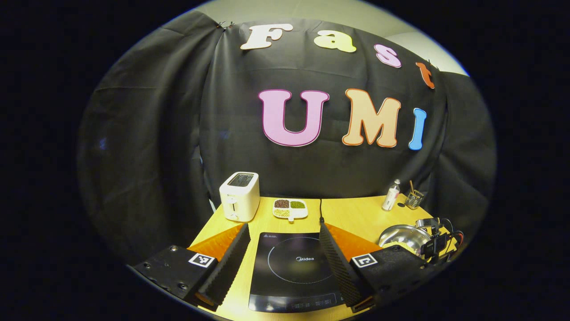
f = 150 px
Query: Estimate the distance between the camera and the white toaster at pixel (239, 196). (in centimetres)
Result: approx. 46.8 centimetres
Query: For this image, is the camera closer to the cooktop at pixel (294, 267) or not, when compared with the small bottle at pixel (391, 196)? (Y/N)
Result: Y
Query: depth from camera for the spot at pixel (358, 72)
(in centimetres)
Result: approx. 47.9 centimetres
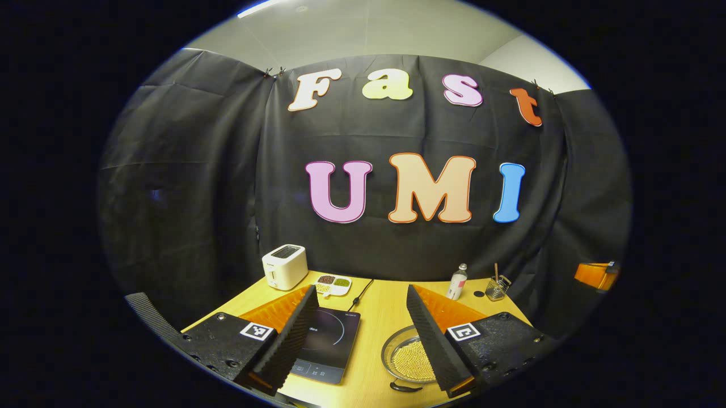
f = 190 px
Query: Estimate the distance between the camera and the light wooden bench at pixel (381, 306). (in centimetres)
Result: approx. 59.8 centimetres
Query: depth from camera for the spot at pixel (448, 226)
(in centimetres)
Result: approx. 66.0 centimetres
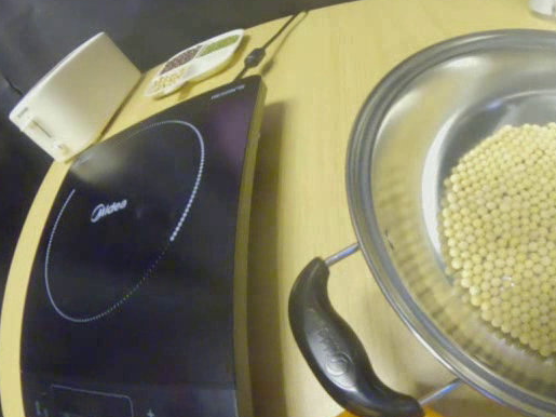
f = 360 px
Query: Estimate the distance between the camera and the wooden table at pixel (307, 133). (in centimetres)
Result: approx. 30.9 centimetres
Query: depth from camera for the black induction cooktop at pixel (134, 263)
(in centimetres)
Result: approx. 23.3 centimetres
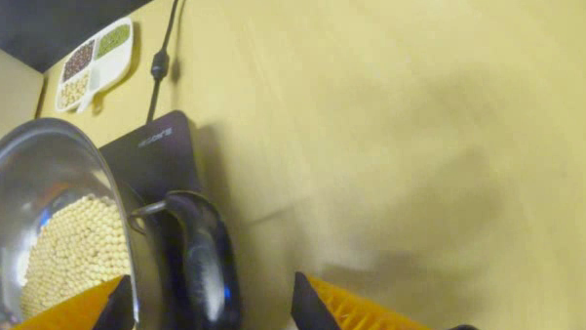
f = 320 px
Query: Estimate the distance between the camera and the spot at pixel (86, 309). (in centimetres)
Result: approx. 9.6 centimetres
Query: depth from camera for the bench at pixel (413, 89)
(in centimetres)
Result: approx. 24.8 centimetres
